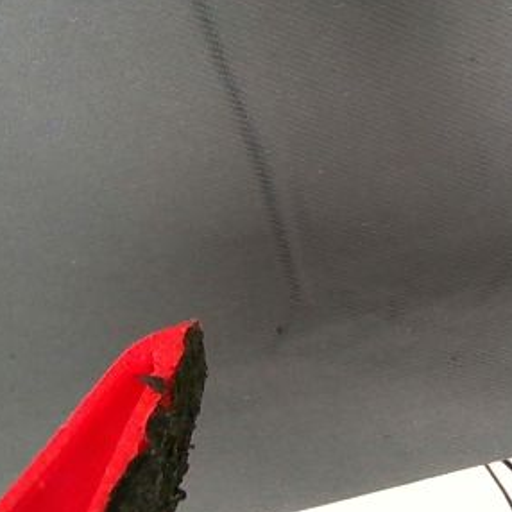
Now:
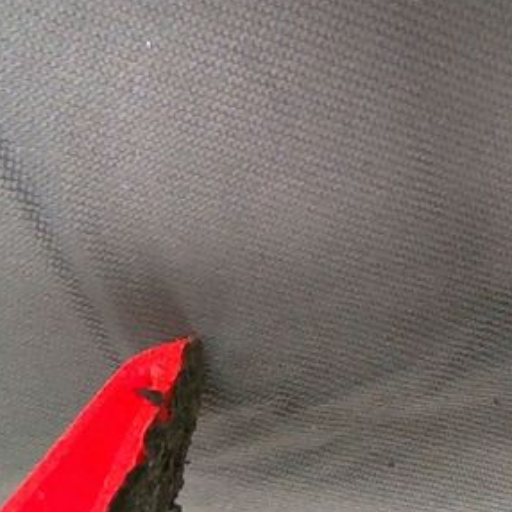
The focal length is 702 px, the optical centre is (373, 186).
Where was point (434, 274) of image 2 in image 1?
[482, 224]
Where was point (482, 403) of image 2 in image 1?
[510, 312]
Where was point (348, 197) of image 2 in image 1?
[436, 178]
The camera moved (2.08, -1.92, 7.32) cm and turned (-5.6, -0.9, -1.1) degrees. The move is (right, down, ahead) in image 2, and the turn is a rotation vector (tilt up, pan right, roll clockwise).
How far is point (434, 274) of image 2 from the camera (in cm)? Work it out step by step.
Match in image 1: (482, 224)
Lens distortion: small
Corrected for the turn = (482, 224) rotated by (5.6, 0.9, 1.1) degrees = (493, 158)
Disparity in y = 158 - 274 = -116 px
Pixels from centre = 158 - 186 = -28 px
Depth = (focal length · move down - pixels from centre · move ahead) / disparity = (702 · (-1.92) - (-28) · 7.32) / (-116) = (-1347.84 - (-204.96)) / (-116) = -1142.88 / (-116) = 9.9 cm
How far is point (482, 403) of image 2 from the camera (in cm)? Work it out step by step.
Match in image 1: (510, 312)
Lens distortion: small
Corrected for the turn = (510, 312) rotated by (5.6, 0.9, 1.1) degrees = (518, 245)
Disparity in y = 245 - 403 = -158 px
Pixels from centre = 245 - 186 = 59 px
Depth = (focal length · move down - pixels from centre · move ahead) / disparity = (702 · (-1.92) - 59 · 7.32) / (-158) = (-1347.84 - 431.88) / (-158) = -1779.72 / (-158) = 11.3 cm
